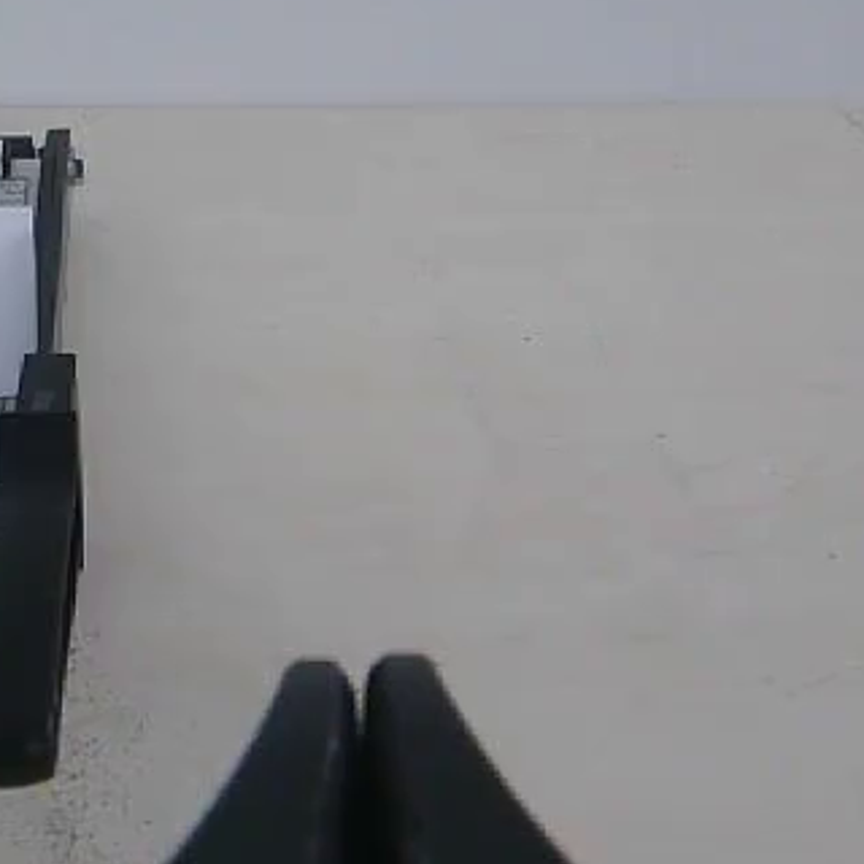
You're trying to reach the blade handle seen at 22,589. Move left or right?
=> The answer is left.
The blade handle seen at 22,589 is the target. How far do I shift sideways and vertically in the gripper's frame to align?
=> Move the gripper 7.0 centimetres to the left and 6.3 centimetres down.
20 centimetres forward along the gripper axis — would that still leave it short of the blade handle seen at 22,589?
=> No.
